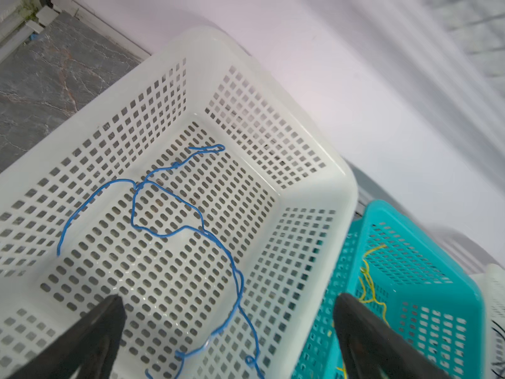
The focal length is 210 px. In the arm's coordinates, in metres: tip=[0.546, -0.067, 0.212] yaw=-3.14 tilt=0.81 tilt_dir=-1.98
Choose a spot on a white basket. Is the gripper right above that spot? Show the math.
White basket: pixel (2, 295)
Spot straight below the gripper: (163, 271)
Error right in the image ≈ -0.140 m
Error up in the image ≈ -0.012 m
Image right, in the arm's axes = (cos(yaw), sin(yaw)) = (cos(-3.14), sin(-3.14)) = (-1.000, -0.002)
Image up, in the arm's axes = (-sin(yaw), cos(yaw)) = (0.002, -1.000)
Move = error right × image right + error up × image up = -0.140 × (-1.000, -0.002) + (-0.012) × (0.002, -1.000) = (0.140, 0.012) m
Target = tip + move = (0.546, -0.067) + (0.140, 0.012) = (0.686, -0.055) m
Distance to move = √(0.140² + 0.012²) = 0.141 m
Lined up (within 0.02 m)? 0.141 ≥ 0.02, so no
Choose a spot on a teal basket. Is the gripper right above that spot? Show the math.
Teal basket: pixel (430, 295)
Spot straight below the gripper: (163, 271)
Error right in the image ≈ 0.424 m
Error up in the image ≈ -0.048 m
Image right, in the arm's axes = (cos(yaw), sin(yaw)) = (cos(-3.14), sin(-3.14)) = (-1.000, -0.002)
Image up, in the arm's axes = (-sin(yaw), cos(yaw)) = (0.002, -1.000)
Move = error right × image right + error up × image up = 0.424 × (-1.000, -0.002) + (-0.048) × (0.002, -1.000) = (-0.424, 0.047) m
Target = tip + move = (0.546, -0.067) + (-0.424, 0.047) = (0.122, -0.020) m
Distance to move = √((-0.424)² + 0.047²) = 0.427 m
Lined up (within 0.02 m)? 0.427 ≥ 0.02, so no
